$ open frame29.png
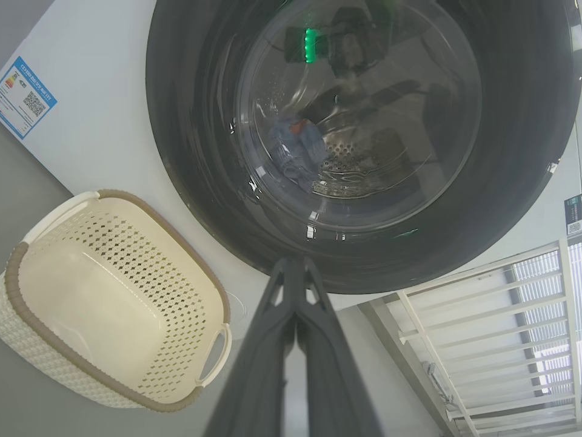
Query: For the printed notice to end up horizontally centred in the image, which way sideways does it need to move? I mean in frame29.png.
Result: right
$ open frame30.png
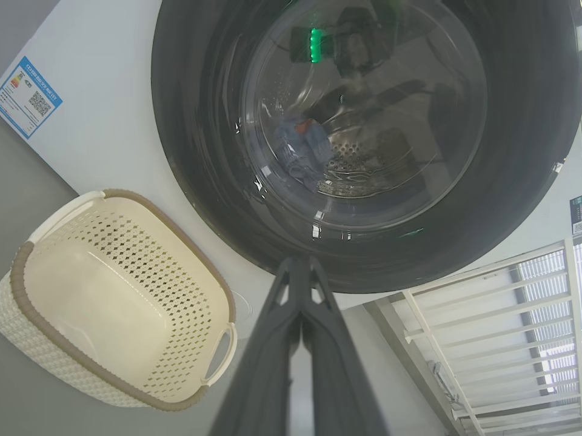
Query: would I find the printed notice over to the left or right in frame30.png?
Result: left
